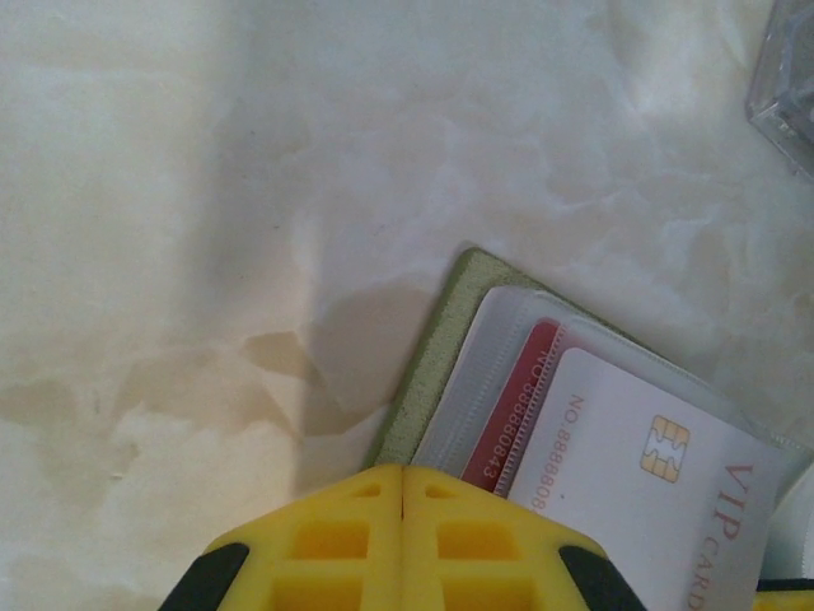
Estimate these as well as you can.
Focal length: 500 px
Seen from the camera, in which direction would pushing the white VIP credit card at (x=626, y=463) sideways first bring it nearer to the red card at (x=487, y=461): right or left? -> left
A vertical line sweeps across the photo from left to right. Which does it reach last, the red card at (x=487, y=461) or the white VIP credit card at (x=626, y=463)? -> the white VIP credit card
